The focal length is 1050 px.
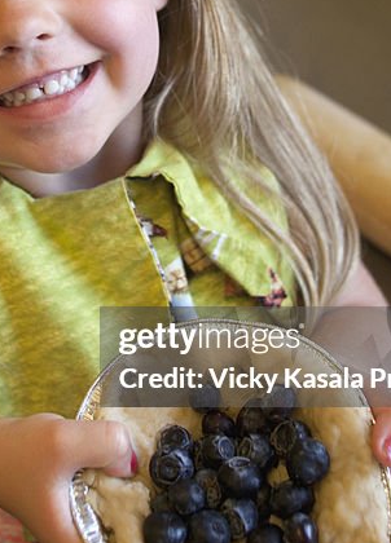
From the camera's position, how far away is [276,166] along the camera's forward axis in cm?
82

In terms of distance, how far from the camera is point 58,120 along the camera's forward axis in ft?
2.08

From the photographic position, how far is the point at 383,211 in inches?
35.2

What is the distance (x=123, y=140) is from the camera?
0.79 meters

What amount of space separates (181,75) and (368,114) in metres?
0.39

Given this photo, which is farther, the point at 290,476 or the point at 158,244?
the point at 158,244

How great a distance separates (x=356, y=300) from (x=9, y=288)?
274 millimetres

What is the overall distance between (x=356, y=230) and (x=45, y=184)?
245mm

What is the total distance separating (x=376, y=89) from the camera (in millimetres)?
1148

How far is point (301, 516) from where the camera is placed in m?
0.57

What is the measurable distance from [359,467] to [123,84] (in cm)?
27

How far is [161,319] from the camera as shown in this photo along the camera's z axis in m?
0.75

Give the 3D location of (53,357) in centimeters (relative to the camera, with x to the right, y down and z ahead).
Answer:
(-10, 6, 74)

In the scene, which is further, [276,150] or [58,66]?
[276,150]

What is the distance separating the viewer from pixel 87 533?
549 millimetres

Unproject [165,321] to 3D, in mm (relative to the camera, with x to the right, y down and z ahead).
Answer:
(-22, 34, 752)

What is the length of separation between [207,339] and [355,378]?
0.09 m

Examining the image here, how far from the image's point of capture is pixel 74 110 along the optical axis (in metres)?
0.64

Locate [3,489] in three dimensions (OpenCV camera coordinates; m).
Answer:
(-0.10, 0.12, 0.58)

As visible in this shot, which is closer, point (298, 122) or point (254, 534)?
point (254, 534)

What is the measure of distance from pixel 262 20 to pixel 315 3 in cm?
8
